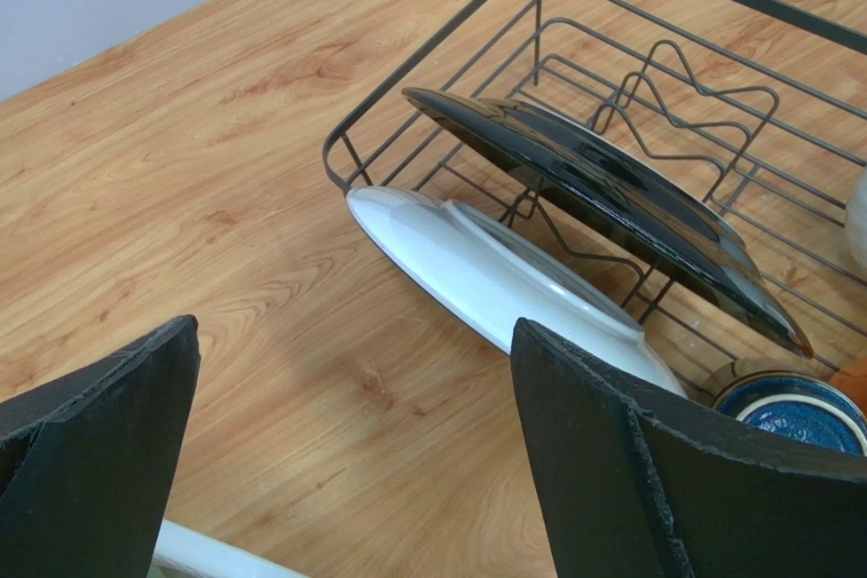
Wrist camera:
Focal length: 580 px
How far am I from the white plate at 476,265, measured at the fingertips?
(1) 0.09 meters (2) 0.06 meters
(1) 0.09 meters
What's the horizontal offset of the dish rack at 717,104 from the tool tip in this view?
(1) right 0.28 meters (2) left 0.28 meters
(1) right 0.28 meters
what's the forward distance to the dish rack from the fingertips along the gripper's pointing direction
(1) 0.30 meters (2) 2.66 meters (3) 0.62 meters (4) 1.28 meters
(1) 0.30 meters
